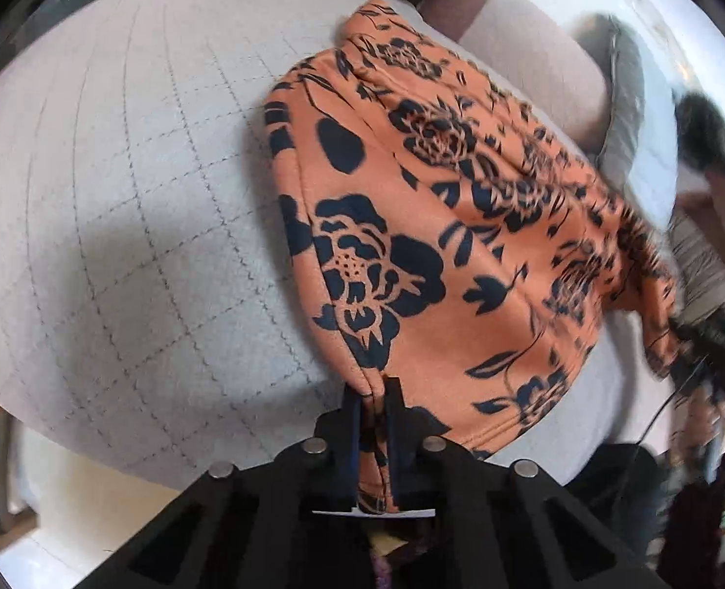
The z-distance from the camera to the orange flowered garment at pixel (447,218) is 13.2cm.
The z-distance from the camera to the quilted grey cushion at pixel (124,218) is 9.8cm.
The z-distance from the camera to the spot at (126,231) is 9.7cm.
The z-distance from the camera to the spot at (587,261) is 20.6cm.
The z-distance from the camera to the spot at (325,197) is 11.9cm.
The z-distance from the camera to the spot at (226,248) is 11.6cm.
